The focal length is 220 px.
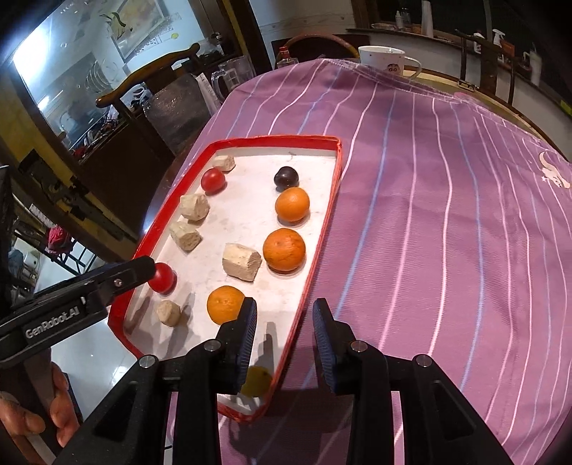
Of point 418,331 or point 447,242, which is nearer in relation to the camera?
point 418,331

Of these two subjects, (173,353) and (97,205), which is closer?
(173,353)

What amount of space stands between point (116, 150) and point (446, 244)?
121.0 cm

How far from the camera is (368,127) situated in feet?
0.887

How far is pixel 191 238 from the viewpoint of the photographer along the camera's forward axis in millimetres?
224

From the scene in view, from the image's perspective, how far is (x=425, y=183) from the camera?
0.200 m

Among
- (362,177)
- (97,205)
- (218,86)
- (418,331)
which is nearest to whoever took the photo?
(418,331)

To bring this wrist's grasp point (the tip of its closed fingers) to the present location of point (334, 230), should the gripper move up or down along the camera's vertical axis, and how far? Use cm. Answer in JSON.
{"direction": "up", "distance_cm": 5.2}

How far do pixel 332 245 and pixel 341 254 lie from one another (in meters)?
0.012

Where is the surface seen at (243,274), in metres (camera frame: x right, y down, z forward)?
(-0.033, 0.024, 0.187)

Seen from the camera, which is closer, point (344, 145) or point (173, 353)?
point (173, 353)

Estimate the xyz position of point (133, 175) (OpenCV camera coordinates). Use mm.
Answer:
(-769, -367, 897)

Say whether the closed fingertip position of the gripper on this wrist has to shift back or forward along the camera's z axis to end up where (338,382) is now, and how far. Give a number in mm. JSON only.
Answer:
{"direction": "back", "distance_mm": 65}

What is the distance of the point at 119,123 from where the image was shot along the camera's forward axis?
73.3 cm

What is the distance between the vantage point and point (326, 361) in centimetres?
8.0

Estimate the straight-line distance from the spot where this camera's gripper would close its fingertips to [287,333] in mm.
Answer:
49

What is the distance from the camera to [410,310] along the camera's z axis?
0.490 feet

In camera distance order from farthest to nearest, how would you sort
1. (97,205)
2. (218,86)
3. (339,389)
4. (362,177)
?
1. (97,205)
2. (218,86)
3. (362,177)
4. (339,389)

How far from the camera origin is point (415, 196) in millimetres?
196

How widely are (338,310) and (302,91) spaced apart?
38.6 centimetres

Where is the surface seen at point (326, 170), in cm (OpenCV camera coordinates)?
(5.2, -9.1, 24.9)

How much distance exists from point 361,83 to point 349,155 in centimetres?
23.8

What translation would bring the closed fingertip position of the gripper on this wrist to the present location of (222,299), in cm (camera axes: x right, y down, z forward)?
(-4.8, 0.4, 3.4)

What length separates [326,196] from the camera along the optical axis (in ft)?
0.745

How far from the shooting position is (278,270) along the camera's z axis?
19.6 cm

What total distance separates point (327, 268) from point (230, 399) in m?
0.140
